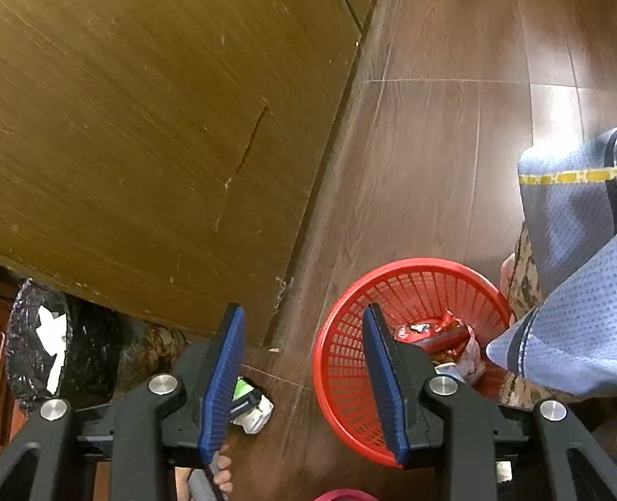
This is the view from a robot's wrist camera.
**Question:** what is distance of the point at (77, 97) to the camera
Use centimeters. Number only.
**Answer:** 22.6

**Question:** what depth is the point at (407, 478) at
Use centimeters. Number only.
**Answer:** 45.2

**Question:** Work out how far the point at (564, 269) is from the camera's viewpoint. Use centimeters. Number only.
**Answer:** 13.2

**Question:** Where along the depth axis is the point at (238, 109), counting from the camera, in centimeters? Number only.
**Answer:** 39.6

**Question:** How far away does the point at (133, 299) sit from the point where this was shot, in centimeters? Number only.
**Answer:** 31.3

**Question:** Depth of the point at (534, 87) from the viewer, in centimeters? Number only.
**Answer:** 55.8

